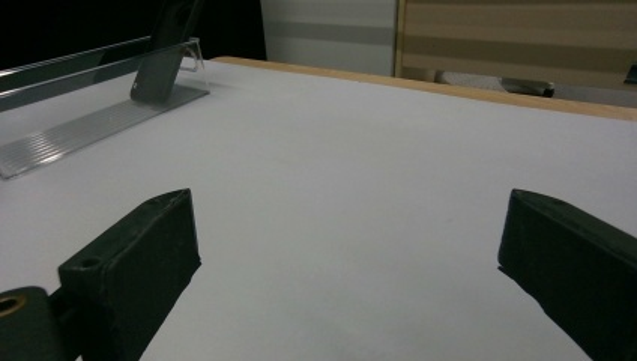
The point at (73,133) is 2 cm above the table.
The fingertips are 9 cm off the table.
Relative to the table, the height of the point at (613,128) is 0 cm.
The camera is 16 cm above the table.
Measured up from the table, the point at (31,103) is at 6 cm.
